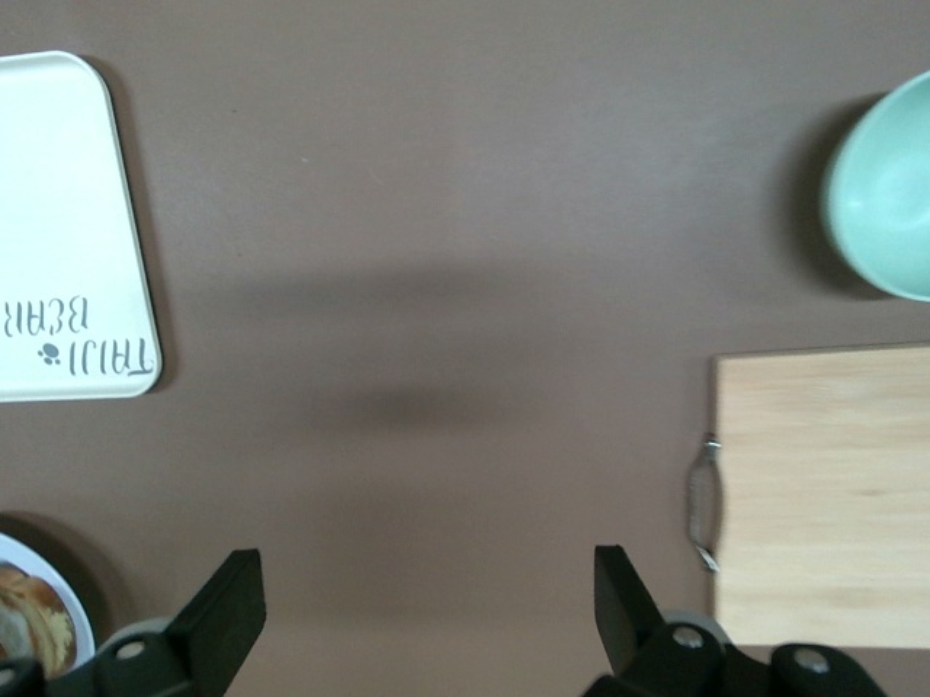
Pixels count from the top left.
### Give me the side offset to the blue bowl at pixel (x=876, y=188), measured from the fingertips. Use centimeters. Round it. Answer in JSON. Use signs: + is right.
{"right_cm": 28}

### Give me the side offset to the cutting board at pixel (x=824, y=429), measured from the fingertips. Use centimeters. Round it. Answer in JSON. Count right as positive.
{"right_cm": 27}

### What distance along the pointing axis separates the jaws from the blue bowl? Use centimeters. Round it. Answer in JSON.
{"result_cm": 21}

### To line the tool tip up with the blue bowl, do you move up or down in the image? Answer in JSON.
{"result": "up"}

### Is the gripper going to be short of the cutting board at pixel (x=824, y=429) even after moving 10 cm in the direction it points? Answer in JSON.
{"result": true}

